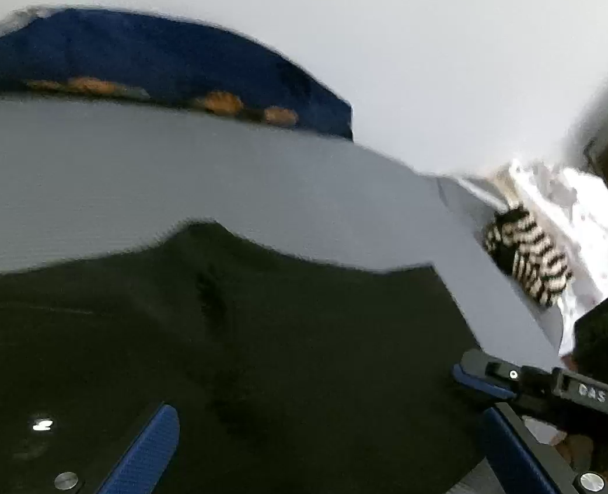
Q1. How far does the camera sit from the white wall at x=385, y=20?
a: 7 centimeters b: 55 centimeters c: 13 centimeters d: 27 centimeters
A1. b

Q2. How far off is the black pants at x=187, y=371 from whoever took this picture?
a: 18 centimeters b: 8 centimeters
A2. a

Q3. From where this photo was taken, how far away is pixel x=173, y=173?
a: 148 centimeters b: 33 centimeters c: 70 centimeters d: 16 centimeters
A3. b

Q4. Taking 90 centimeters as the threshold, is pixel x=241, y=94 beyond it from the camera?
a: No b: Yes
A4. a

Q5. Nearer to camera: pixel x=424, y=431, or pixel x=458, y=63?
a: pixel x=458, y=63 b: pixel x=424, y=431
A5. b

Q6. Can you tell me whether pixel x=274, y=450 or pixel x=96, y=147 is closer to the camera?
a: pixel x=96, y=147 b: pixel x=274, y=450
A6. b

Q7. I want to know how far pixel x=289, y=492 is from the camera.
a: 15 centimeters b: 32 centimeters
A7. a

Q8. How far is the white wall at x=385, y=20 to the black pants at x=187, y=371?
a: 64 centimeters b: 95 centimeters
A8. a

